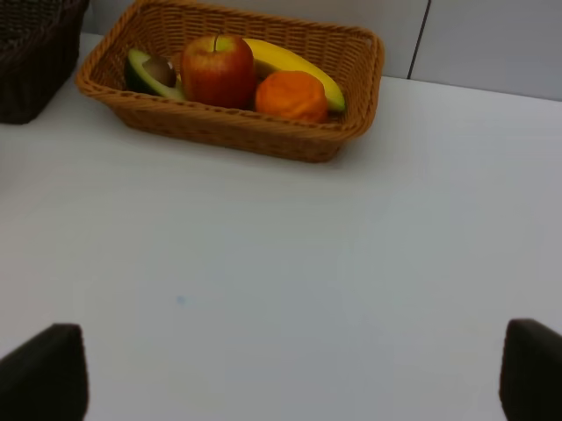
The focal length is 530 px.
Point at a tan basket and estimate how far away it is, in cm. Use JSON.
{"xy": [229, 132], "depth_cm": 53.1}
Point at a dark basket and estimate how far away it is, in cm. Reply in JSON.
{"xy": [35, 53], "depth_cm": 52.3}
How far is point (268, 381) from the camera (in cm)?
39.4
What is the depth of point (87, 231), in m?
0.482
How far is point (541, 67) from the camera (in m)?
0.631
